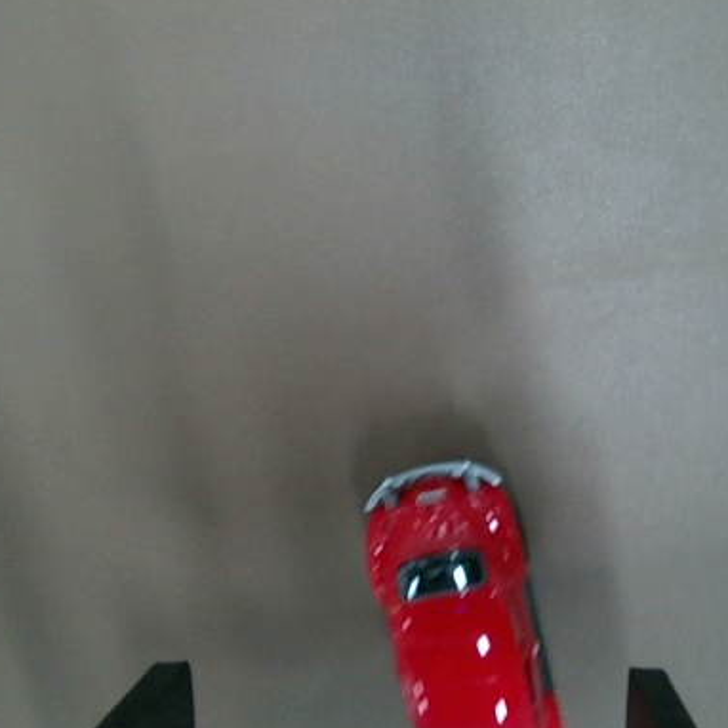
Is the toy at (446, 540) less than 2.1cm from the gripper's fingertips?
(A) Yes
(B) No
B
